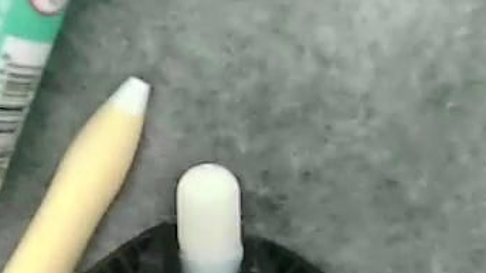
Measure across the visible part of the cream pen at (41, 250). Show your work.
Real span: about 1.0 cm
Edges: (21, 240), (74, 268)
Apparent span = sqrt((74 - 21)^2 + (268 - 240)^2) = 60 px
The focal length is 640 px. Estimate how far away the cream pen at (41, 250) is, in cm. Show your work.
Depth = focal length * real span / apparent span = 640 * 1.0 / 60 = 10.7 cm
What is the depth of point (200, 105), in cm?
11.2
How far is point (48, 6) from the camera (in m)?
0.096
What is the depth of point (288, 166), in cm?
11.4
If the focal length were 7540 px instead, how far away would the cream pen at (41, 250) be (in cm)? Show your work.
Depth = focal length * real span / apparent span = 7540 * 1.0 / 60 = 125.7 cm
